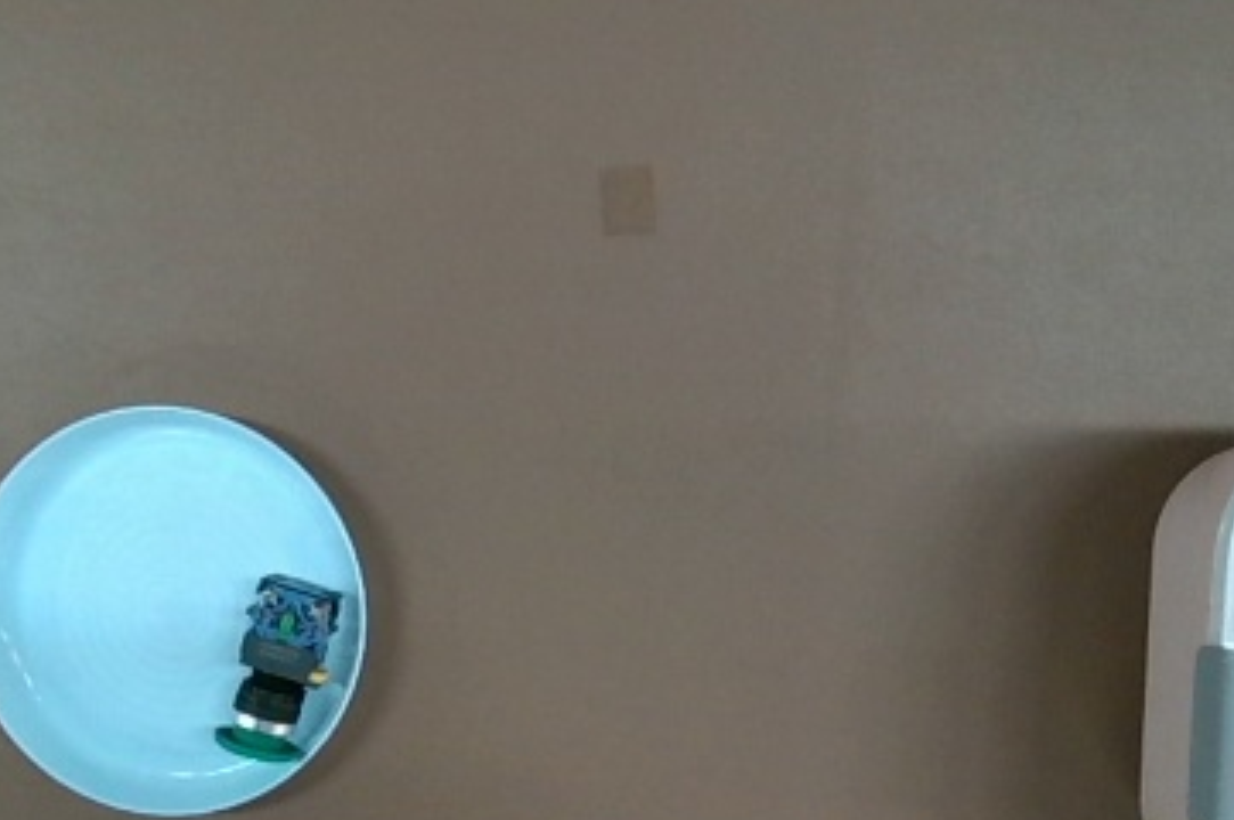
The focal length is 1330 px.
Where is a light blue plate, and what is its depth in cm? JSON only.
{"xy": [128, 544], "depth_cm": 60.2}
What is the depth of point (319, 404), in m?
0.59
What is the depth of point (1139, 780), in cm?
57.9
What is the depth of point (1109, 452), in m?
0.57
